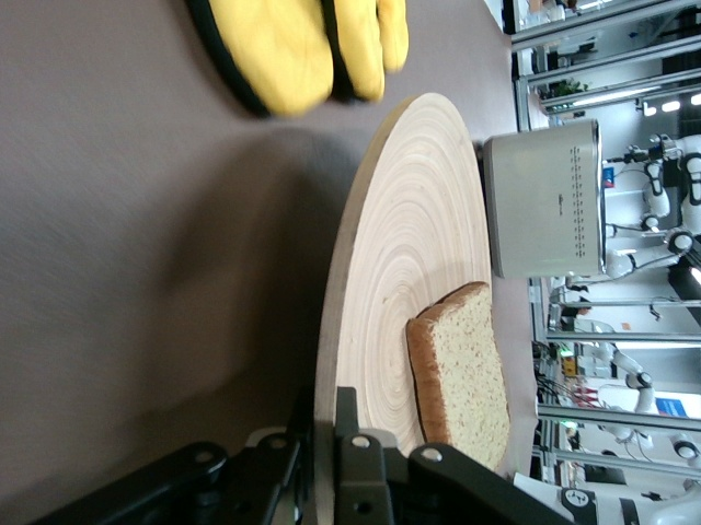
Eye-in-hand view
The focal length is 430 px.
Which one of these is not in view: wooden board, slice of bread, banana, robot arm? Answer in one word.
Banana
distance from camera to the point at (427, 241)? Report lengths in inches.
11.8 in
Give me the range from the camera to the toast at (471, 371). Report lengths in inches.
12.6 in
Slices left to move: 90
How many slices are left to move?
There are 90 slices left to move.
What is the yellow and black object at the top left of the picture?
A pair of work gloves
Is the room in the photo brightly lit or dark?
Brightly lit
